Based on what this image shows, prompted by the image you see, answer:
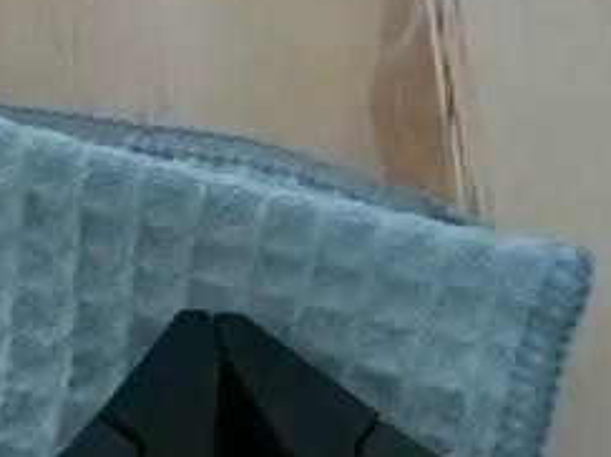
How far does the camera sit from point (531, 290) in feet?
0.405

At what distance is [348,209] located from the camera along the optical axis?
118 millimetres

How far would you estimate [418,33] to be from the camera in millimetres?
156

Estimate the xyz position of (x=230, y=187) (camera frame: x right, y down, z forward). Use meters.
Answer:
(-0.011, -0.006, 0.113)

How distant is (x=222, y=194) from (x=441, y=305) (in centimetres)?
3.5

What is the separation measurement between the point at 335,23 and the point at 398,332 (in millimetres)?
61

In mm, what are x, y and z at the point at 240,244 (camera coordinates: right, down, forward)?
(-9, 2, 113)

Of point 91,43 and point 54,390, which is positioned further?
point 91,43

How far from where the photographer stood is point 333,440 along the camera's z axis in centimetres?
7.2

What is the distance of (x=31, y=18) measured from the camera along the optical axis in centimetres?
12.8

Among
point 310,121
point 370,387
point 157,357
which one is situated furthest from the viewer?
point 310,121

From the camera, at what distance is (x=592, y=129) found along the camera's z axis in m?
0.165

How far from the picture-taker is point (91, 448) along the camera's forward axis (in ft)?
0.221

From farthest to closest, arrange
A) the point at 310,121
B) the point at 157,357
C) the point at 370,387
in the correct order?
the point at 310,121, the point at 370,387, the point at 157,357

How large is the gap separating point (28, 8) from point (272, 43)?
42 mm

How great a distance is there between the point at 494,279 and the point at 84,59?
71mm

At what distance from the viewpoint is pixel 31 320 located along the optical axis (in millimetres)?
104

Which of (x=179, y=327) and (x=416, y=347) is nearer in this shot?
(x=179, y=327)

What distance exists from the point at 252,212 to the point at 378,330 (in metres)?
0.024

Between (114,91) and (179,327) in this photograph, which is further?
(114,91)

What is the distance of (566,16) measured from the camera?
0.565ft

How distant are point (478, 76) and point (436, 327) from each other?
0.058 m

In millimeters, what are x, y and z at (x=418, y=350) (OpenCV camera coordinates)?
(15, 17, 119)
